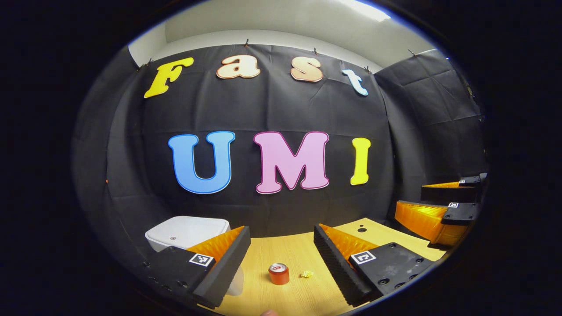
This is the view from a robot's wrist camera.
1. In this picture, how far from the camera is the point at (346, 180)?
Depth: 0.692 m.
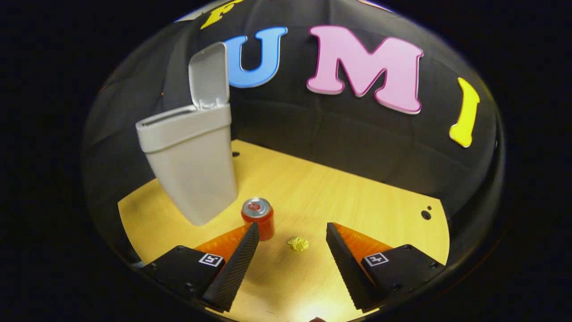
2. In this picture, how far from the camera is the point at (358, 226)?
Depth: 0.273 m.
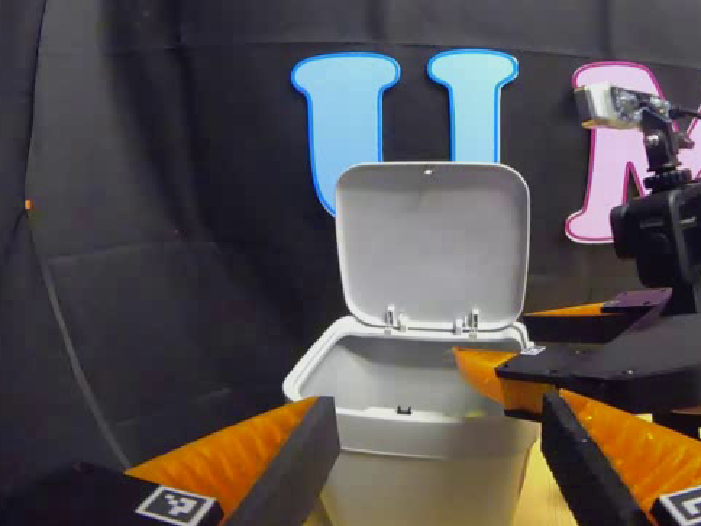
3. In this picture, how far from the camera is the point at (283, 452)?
Depth: 0.118 m.
